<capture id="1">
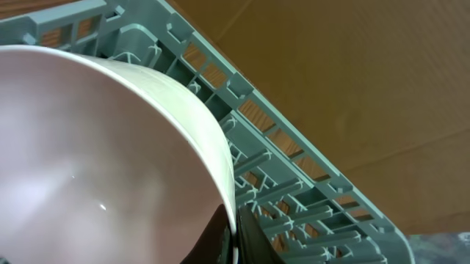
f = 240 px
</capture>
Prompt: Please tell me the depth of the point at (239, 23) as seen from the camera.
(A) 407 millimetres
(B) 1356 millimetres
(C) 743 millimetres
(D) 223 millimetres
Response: (A) 407 millimetres

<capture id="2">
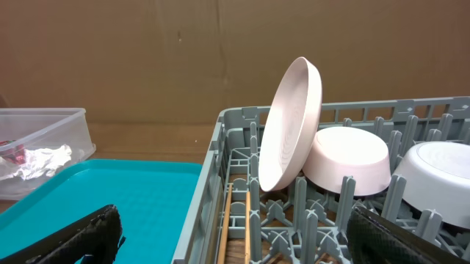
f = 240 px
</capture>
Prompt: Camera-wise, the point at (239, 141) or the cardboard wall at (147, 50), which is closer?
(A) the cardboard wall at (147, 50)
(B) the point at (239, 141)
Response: (B) the point at (239, 141)

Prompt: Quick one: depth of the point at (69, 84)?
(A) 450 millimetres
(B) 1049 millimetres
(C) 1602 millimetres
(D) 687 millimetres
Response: (D) 687 millimetres

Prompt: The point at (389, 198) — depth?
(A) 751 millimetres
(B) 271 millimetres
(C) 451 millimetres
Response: (B) 271 millimetres

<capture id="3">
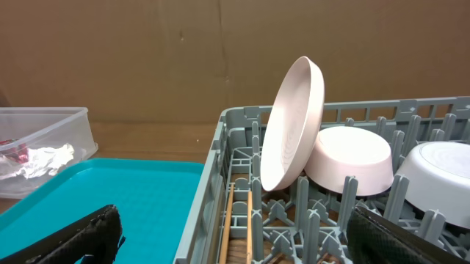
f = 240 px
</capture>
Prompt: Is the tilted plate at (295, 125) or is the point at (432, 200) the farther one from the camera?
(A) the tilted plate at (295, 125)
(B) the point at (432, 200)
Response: (A) the tilted plate at (295, 125)

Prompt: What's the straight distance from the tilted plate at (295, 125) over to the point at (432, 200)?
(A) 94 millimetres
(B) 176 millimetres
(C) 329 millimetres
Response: (B) 176 millimetres

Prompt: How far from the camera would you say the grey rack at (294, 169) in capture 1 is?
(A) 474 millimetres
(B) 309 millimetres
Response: (B) 309 millimetres

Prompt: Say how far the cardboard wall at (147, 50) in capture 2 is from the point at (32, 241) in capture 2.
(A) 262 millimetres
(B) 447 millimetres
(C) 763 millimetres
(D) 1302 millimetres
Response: (B) 447 millimetres

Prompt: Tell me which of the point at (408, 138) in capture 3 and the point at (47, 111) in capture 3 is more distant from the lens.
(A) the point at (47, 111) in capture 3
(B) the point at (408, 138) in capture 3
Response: (A) the point at (47, 111) in capture 3

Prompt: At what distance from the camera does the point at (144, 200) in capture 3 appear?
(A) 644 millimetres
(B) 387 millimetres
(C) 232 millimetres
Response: (B) 387 millimetres

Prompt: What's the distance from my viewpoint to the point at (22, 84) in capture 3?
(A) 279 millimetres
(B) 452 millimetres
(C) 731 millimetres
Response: (C) 731 millimetres

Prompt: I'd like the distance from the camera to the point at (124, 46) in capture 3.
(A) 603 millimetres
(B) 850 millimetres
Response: (A) 603 millimetres

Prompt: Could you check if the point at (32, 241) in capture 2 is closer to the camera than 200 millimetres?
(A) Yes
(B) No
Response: (B) No

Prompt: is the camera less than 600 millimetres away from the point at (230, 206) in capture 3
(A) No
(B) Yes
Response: (B) Yes

